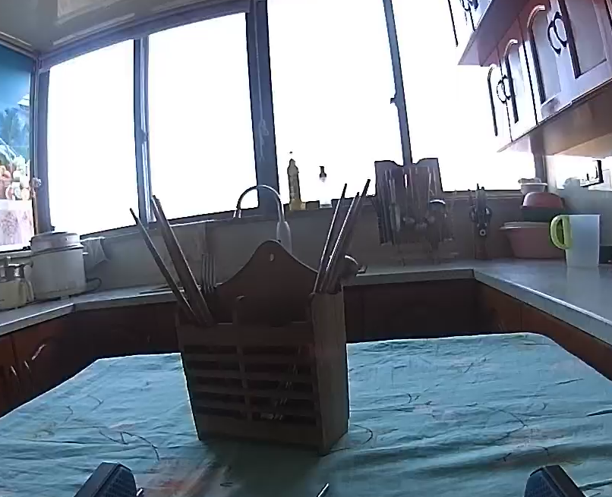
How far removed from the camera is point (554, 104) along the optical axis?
1.20 metres

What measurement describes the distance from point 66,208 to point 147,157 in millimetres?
568

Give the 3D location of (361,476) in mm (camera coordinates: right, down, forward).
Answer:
(41, 172, 324)

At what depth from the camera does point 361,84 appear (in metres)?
2.18

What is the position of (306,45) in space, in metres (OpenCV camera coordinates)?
(-0.007, -1.031, 2.214)

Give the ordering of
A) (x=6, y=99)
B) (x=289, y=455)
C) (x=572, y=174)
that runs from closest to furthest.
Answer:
(x=289, y=455) → (x=572, y=174) → (x=6, y=99)

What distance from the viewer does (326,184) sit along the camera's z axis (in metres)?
2.13

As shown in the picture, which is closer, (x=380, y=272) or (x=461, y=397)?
(x=461, y=397)

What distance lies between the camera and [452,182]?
2083 mm

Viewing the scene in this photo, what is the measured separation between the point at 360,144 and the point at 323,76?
0.40 metres

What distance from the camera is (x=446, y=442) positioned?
35.8 centimetres

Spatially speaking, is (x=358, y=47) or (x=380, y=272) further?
(x=358, y=47)

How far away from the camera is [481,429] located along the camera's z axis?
0.37 m

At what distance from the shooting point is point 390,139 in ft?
7.05

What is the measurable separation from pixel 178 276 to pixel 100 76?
2.42m

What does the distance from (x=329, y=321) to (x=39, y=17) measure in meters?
2.57

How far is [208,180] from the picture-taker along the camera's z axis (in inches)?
90.17

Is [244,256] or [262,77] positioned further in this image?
[262,77]

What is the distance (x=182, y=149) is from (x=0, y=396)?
4.990ft

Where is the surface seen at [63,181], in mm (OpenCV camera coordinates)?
(-1366, -426, 2394)

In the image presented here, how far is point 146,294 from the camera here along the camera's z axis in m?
1.59

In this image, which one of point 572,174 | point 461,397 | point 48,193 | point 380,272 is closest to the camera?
point 461,397

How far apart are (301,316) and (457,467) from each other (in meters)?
0.20
